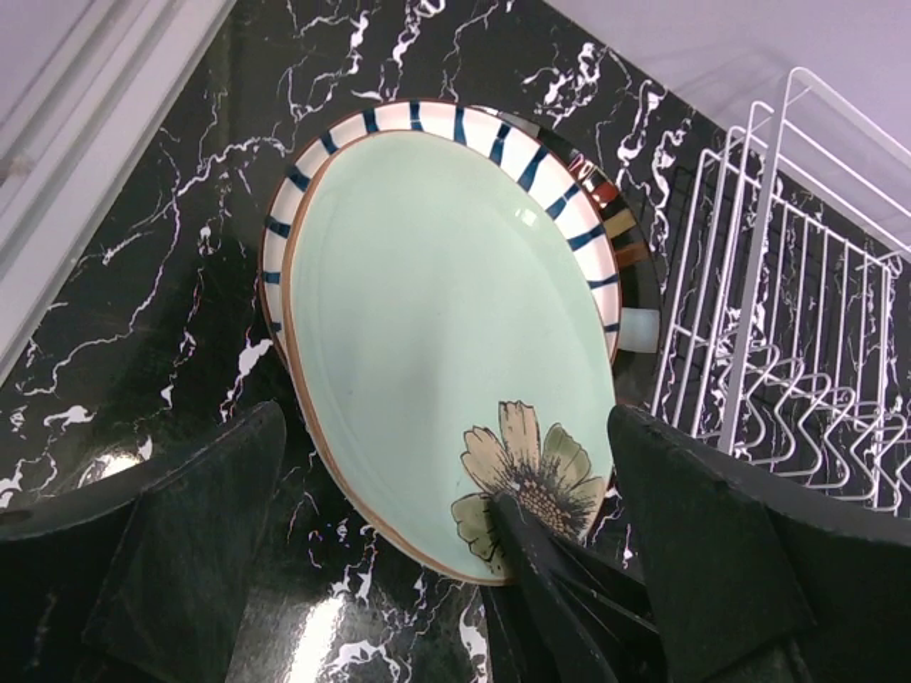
How far is the blue-striped plate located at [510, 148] from the end of the gripper fingers?
Answer: I'd put it at 8.8 in.
